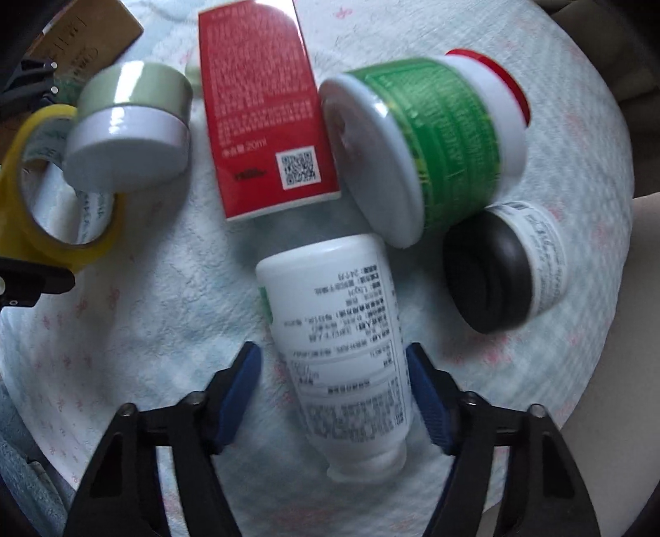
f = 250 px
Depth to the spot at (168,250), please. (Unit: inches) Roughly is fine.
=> 4 inches
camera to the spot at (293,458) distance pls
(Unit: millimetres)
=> 111 millimetres
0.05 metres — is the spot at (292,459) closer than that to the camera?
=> No
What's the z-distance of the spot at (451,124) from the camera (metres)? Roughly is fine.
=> 0.05 metres
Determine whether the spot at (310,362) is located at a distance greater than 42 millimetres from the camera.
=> Yes
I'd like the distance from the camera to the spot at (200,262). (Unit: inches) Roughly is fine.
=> 4 inches
